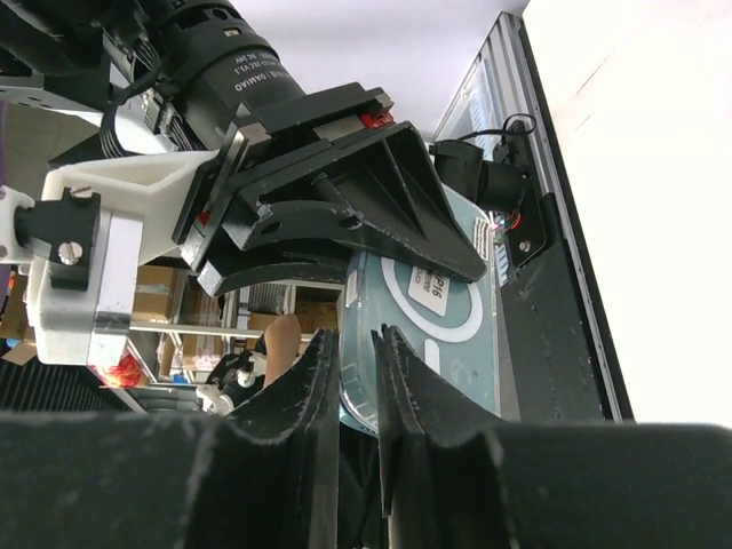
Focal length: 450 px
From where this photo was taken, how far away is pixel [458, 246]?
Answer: ~206 millimetres
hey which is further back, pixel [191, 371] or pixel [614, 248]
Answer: Pixel [191, 371]
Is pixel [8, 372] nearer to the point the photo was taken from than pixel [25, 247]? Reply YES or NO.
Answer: NO
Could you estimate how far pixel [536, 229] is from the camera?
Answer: ~518 millimetres
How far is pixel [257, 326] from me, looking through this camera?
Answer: ~2706 millimetres
